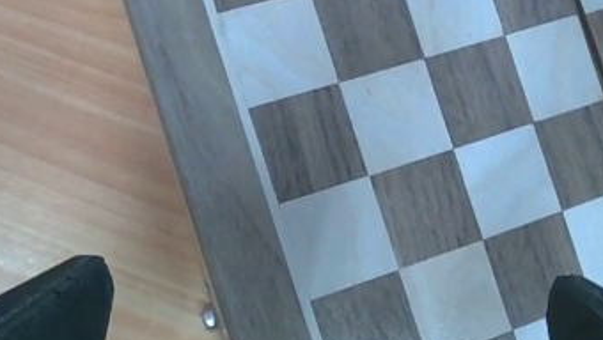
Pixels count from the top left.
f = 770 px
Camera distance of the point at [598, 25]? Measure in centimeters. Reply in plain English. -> The point at [598, 25] sits about 26.0 cm away.
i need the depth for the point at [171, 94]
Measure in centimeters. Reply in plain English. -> Its depth is about 23.1 cm.
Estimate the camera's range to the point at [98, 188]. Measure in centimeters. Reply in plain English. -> The depth is 24.8 cm.
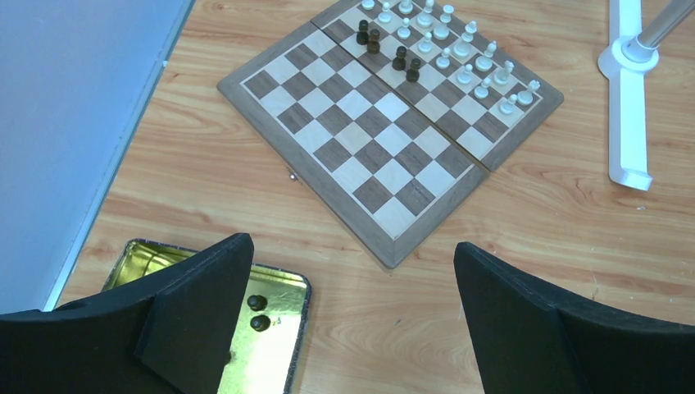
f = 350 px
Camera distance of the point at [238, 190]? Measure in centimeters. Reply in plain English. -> The point at [238, 190] sits about 38.6 cm away.
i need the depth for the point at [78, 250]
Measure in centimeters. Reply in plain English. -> Its depth is about 37.4 cm.
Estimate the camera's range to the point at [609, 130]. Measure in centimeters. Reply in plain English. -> The depth is 42.1 cm.
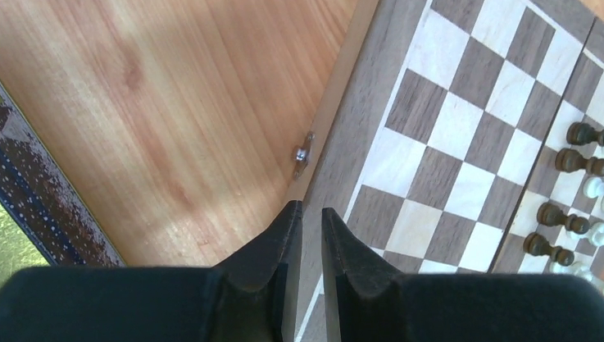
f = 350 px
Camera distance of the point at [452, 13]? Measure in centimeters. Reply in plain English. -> The point at [452, 13] sits about 17.6 cm away.
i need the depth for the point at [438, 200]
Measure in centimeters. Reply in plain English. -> Its depth is about 20.1 cm.
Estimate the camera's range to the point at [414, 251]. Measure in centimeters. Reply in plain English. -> The depth is 20.3 cm.
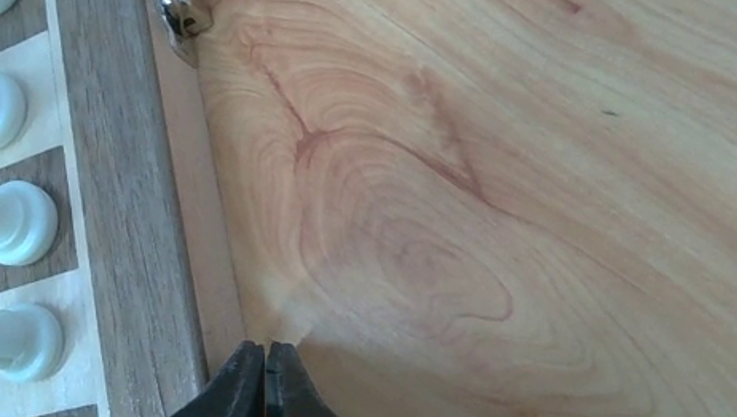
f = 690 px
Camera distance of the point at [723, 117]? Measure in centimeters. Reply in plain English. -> The point at [723, 117] sits about 14.4 cm away.
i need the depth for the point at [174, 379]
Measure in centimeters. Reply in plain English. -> Its depth is about 13.8 cm.
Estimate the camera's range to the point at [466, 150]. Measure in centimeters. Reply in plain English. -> The depth is 15.7 cm.
